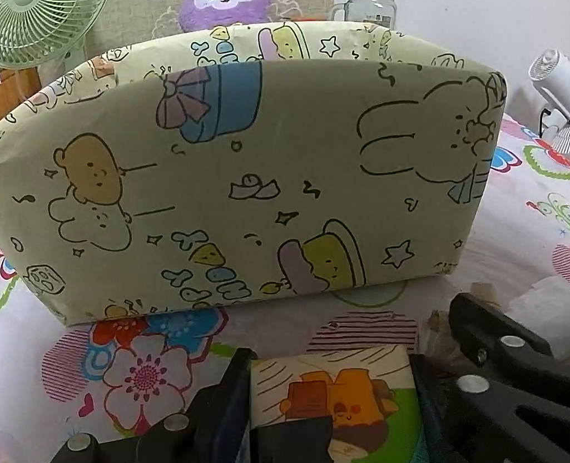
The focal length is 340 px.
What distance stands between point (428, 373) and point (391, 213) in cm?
5.7

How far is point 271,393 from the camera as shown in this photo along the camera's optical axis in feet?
0.304

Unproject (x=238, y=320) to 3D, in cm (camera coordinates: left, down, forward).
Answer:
(2.0, 3.7, 14.2)

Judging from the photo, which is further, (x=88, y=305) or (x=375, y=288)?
(x=375, y=288)

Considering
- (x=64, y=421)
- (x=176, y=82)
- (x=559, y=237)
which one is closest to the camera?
(x=176, y=82)

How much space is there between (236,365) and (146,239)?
51 millimetres

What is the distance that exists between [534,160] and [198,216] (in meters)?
0.302

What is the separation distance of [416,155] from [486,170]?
3.3 cm

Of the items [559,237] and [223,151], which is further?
[559,237]

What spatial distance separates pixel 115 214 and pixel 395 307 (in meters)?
0.117

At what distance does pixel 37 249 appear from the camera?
10.3 cm

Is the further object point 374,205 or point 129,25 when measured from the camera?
point 129,25

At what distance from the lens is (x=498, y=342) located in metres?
0.077

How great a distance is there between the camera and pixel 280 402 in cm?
9.0

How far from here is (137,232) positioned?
108mm

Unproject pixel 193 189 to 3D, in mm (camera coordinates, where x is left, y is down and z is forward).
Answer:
(28, -13, 101)

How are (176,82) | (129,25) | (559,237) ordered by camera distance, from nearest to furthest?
(176,82) < (559,237) < (129,25)

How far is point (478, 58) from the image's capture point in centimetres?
59.3

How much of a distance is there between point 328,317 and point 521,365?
85 mm

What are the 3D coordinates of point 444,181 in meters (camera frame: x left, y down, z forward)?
(-0.056, -0.019, 0.112)

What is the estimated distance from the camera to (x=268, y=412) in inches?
3.45

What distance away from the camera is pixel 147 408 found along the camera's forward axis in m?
0.112

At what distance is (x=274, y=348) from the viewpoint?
0.428 ft
